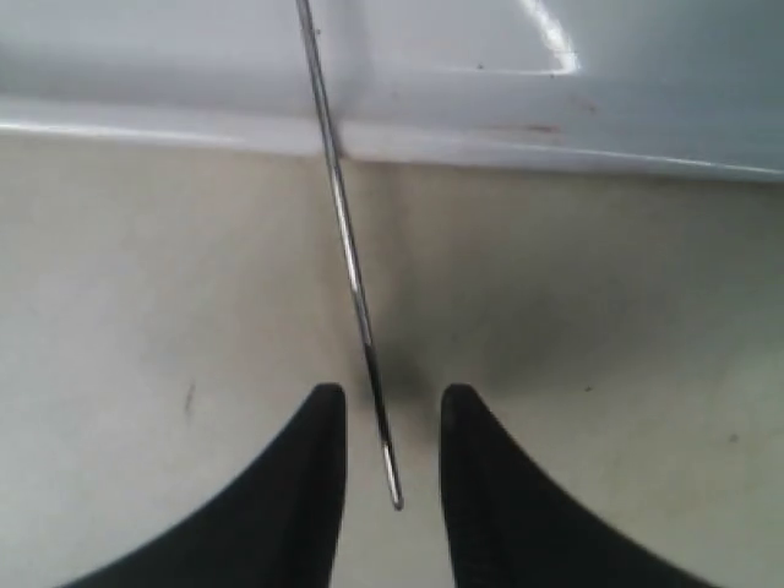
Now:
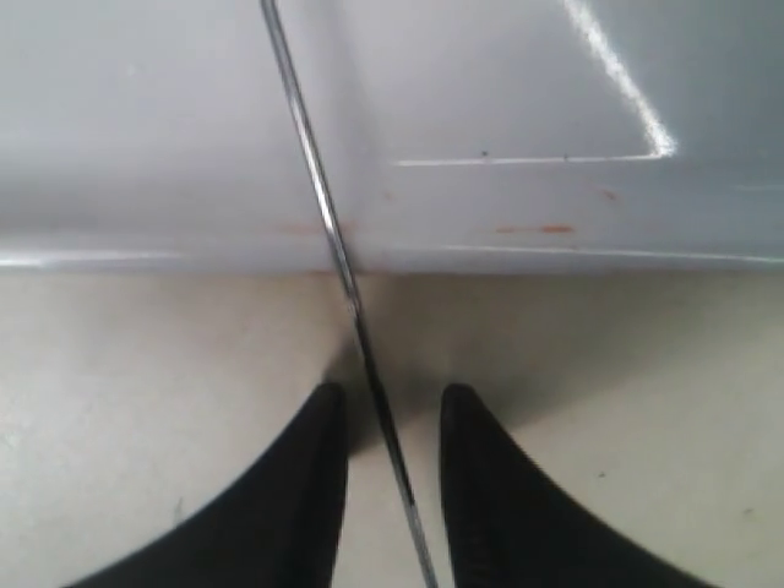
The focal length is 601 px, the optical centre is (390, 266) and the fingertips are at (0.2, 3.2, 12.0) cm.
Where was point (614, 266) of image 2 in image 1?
[594, 164]
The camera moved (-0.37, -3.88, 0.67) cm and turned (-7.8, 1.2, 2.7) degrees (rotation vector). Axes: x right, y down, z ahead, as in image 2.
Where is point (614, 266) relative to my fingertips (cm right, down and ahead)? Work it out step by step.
In image 1: (594, 164)
Lens distortion: small
Corrected for the turn = (594, 164) rotated by (7.8, -1.2, -2.7) degrees = (580, 69)
Parallax in y = 69 - 266 = -197 px
Pixels from centre = 69 - 266 = -197 px
Depth = (focal length * move down - pixels from centre * move ahead) / parallax = (601 * (-3.88) - (-197) * 0.67) / (-197) = (-2331.88 - (-131.99)) / (-197) = -2199.89 / (-197) = 11.2 cm
Right of the camera = (x - centre x) * depth / focal length = (614 - 390) * 11.2 / 601 = 4.2 cm
Down from the camera = (y - centre y) * depth / focal length = (266 - 266) * 11.2 / 601 = 0.0 cm
Offset = (right, down, depth) - fingertips = (4.2, 0.0, 11.2) - (0.2, 3.2, 12.0) = (4.0, -3.2, -0.8) cm
If I closed now, would that point be between the fingertips? no
